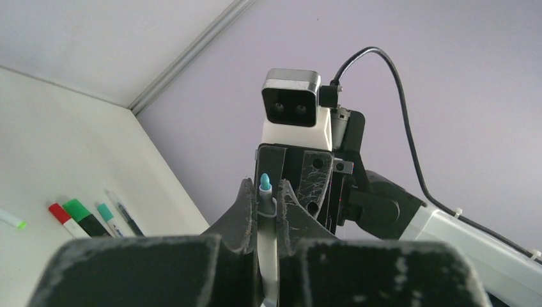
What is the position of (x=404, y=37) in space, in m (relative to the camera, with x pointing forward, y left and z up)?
(0.681, -0.330, 0.293)

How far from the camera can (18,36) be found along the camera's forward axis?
1.610ft

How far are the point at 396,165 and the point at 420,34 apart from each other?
1.090 ft

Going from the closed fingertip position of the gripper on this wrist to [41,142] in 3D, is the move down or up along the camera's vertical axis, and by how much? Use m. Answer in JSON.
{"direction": "up", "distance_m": 0.037}

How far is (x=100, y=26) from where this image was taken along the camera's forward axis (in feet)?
1.874

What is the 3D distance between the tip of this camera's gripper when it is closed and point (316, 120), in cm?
8.6

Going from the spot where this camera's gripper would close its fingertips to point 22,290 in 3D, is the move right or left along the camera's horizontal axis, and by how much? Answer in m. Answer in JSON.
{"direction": "left", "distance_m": 0.261}

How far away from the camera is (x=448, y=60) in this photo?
2.143 feet

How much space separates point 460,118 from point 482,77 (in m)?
0.108

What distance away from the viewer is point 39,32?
0.507 m

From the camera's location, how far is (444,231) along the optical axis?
28.3 cm

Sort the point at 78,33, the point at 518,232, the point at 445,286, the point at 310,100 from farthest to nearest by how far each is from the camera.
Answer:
the point at 518,232
the point at 78,33
the point at 310,100
the point at 445,286

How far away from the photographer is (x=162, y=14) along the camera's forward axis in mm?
648

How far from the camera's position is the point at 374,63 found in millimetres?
690

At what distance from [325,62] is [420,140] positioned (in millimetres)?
304

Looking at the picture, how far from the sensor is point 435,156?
64.1cm

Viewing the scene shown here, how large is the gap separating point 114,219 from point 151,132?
0.412 m

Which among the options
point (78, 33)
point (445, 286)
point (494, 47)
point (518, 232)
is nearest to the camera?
point (445, 286)

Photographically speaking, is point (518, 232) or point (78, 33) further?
point (518, 232)

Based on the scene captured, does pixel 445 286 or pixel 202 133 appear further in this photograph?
pixel 202 133

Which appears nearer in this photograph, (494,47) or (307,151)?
(307,151)

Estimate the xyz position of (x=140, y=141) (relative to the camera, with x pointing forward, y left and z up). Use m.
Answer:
(0.702, 0.339, 0.033)

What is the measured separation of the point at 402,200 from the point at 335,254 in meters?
0.275

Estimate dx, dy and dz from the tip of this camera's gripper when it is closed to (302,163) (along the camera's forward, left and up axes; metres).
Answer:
(0.055, -0.024, 0.011)

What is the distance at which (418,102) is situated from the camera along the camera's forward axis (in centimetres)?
66.0

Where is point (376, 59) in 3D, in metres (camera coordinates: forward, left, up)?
(0.690, -0.262, 0.241)

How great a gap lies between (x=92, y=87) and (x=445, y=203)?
2.918 feet
